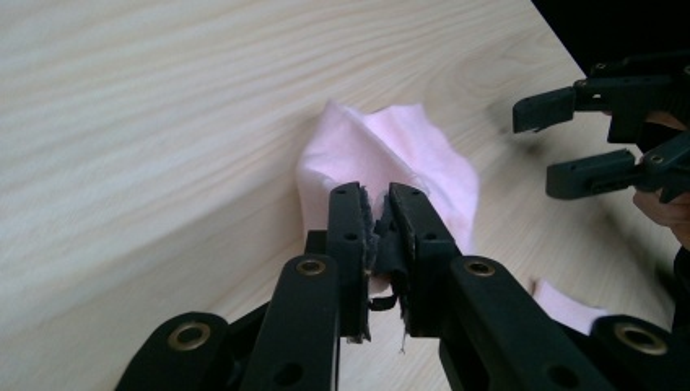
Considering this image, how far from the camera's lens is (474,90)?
0.27 metres

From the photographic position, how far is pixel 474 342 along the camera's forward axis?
0.06 metres

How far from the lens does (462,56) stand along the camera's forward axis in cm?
27.6

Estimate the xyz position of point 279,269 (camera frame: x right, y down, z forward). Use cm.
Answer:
(-2.7, 3.0, 14.2)

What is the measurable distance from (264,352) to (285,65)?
6.25 inches

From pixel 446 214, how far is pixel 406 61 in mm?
109

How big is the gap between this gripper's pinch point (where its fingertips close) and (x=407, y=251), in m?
0.03

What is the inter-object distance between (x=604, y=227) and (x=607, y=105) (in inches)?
4.44

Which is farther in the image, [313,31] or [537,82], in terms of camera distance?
[537,82]

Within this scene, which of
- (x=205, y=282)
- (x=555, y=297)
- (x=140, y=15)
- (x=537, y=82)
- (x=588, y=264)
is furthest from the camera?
(x=537, y=82)

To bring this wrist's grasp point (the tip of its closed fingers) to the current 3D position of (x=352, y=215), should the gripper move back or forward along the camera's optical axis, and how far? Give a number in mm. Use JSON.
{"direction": "back", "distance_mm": 23}

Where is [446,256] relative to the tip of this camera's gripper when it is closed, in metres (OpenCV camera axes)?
(0.013, 0.006, -0.036)

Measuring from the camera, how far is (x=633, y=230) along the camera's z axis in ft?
1.04

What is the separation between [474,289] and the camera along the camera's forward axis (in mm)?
66

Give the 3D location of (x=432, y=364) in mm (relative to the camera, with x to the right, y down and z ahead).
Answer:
(40, 77, 161)

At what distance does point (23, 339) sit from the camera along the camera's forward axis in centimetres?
9.9

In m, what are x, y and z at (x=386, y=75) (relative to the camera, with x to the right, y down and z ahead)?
(0.026, -0.075, 0.220)

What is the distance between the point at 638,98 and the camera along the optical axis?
222mm

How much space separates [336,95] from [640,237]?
31.4 centimetres

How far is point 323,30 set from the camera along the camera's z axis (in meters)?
0.21

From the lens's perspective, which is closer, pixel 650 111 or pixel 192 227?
pixel 192 227

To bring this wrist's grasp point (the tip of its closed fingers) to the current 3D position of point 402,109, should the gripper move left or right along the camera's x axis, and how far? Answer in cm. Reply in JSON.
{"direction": "right", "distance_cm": 2.4}

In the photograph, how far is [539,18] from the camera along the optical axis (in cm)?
39.1

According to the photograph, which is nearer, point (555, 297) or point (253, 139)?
point (253, 139)

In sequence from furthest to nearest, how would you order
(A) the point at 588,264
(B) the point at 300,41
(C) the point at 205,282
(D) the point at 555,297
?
(A) the point at 588,264, (D) the point at 555,297, (B) the point at 300,41, (C) the point at 205,282

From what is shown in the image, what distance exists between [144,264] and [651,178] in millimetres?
241

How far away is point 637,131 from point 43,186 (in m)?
0.32
